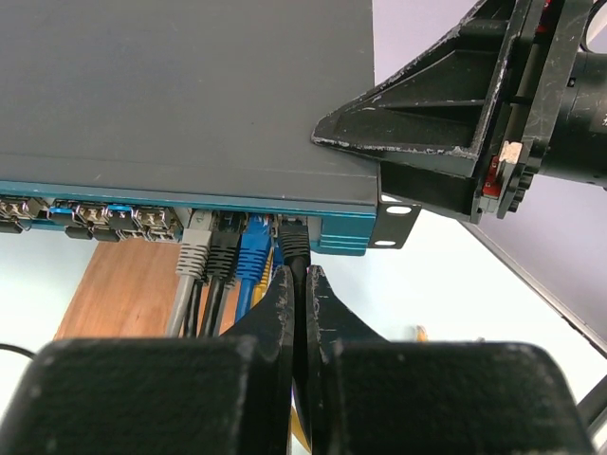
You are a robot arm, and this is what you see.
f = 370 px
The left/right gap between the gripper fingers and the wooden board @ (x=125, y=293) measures 226 millimeters left.
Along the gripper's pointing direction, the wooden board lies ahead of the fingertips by 154 millimeters.
